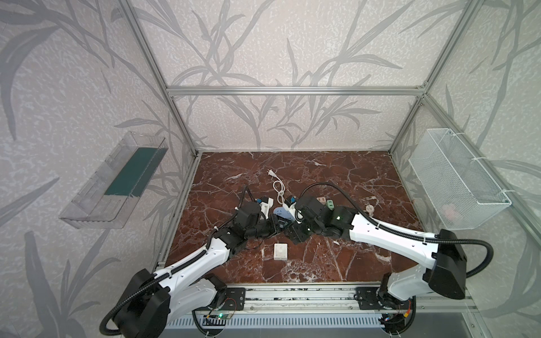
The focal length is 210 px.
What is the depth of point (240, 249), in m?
0.621
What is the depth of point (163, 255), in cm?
87.7
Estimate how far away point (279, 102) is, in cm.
104.5
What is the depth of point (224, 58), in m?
0.878
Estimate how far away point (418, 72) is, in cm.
92.2
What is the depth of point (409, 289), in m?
0.572
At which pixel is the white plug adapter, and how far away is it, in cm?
(281, 249), 83.9 cm
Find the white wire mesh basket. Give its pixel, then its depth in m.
(470, 201), 0.615 m
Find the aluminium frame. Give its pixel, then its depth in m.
(171, 92), 0.955 m
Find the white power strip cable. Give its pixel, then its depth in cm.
(279, 186), 107.8 cm
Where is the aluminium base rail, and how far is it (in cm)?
(259, 299), 76.6 cm
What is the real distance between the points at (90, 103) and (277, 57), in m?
0.667
